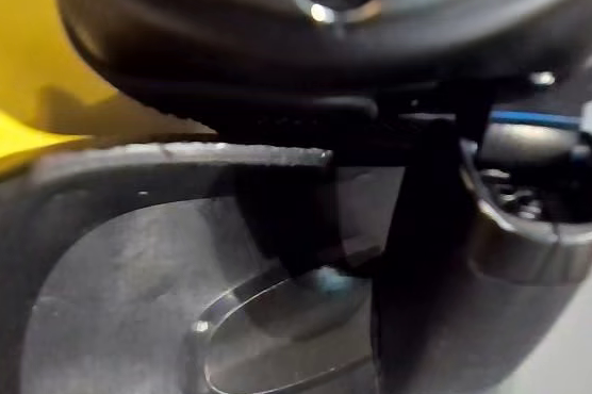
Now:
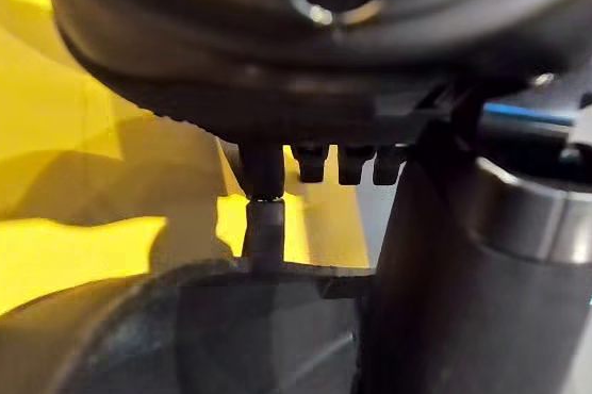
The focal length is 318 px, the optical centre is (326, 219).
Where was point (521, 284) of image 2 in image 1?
on the gripper
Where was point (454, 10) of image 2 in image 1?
on the gripper
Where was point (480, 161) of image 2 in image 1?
on the gripper
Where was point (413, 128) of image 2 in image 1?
on the gripper
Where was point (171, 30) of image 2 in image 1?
on the gripper
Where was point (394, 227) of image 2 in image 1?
on the gripper
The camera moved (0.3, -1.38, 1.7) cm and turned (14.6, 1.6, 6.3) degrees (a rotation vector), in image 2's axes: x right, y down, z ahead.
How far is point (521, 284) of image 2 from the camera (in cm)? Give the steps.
Match in image 1: it moves with the camera, so can't triangulate
Estimated depth ≈ 4.6 cm
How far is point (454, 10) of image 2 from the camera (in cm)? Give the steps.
Match in image 1: it moves with the camera, so can't triangulate
Estimated depth ≈ 4.0 cm
